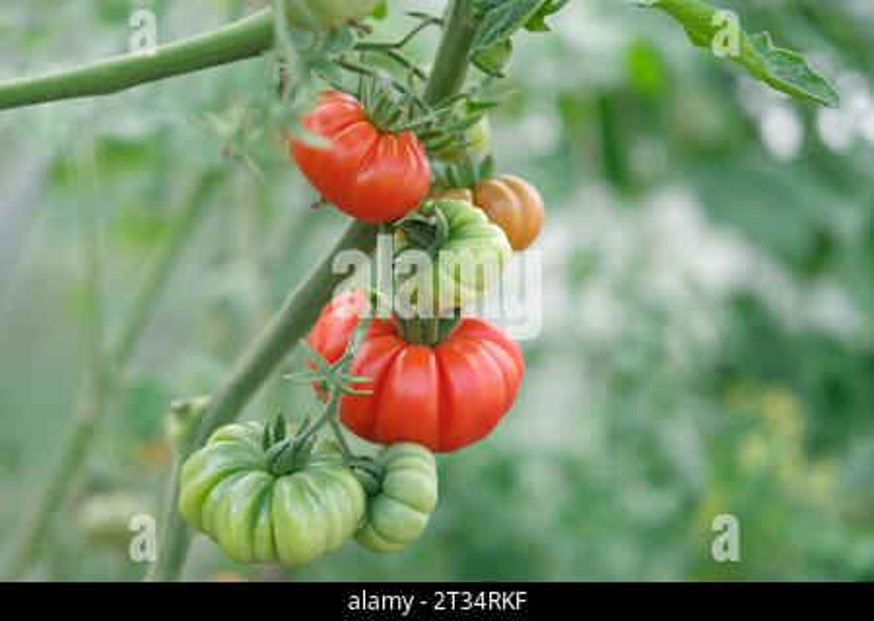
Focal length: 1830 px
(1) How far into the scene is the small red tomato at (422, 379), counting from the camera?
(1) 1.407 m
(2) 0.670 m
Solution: (2)
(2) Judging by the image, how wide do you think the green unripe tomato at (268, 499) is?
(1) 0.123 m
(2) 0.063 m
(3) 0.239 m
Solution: (2)
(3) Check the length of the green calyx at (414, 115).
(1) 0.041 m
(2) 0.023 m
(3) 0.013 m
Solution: (1)
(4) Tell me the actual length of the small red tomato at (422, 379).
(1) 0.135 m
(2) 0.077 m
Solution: (2)
